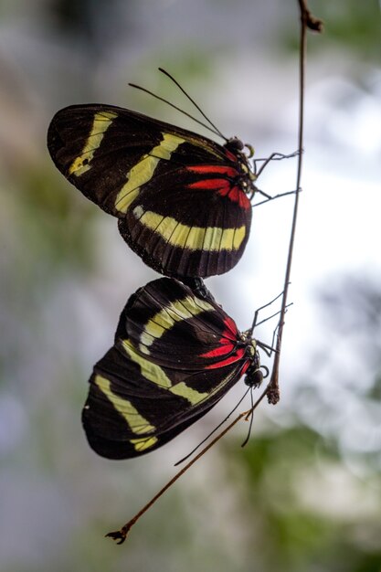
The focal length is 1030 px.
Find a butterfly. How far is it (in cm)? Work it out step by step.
Position in the image: (159, 186)
Edges: (55, 115), (245, 243)
Size in pixels = sqrt((245 - 55)**2 + (243 - 115)**2) = 229 px
Actual size ~ 4.0 cm
Depth = focal length * actual size / size in pixels = 1030 * 4.0 / 229 = 18.0 cm
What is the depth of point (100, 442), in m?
0.16
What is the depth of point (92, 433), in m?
0.16
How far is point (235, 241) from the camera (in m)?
0.18
